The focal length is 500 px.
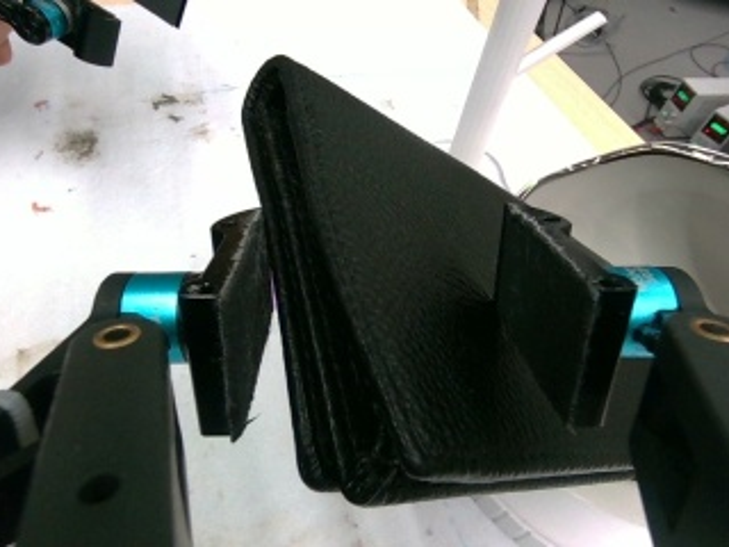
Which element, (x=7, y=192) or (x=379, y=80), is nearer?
(x=7, y=192)

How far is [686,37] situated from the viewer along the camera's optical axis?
2.036 meters

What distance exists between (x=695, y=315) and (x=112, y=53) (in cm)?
24.0

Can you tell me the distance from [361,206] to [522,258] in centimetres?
4.0

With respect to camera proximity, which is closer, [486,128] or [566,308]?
[566,308]

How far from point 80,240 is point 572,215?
24.4 cm

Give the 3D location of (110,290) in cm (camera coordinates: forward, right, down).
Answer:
(8.2, -4.3, 0.3)

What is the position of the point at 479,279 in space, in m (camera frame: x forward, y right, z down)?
(0.127, 0.029, 0.001)

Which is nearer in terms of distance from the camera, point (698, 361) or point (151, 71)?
point (698, 361)

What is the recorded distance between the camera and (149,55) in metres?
0.364

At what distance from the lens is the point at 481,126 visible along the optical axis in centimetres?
27.3

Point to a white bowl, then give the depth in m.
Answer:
(684,229), 0.209 m

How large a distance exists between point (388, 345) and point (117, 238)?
0.219 metres

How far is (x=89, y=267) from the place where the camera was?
0.813 feet

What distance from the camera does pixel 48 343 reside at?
0.221 metres

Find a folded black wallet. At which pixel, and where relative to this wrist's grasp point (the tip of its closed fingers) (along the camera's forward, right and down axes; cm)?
(377,297), offset (-1.3, -0.2, -0.2)

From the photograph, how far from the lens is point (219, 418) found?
85mm

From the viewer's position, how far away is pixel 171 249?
0.261 metres

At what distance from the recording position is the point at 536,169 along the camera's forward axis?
1.110 ft
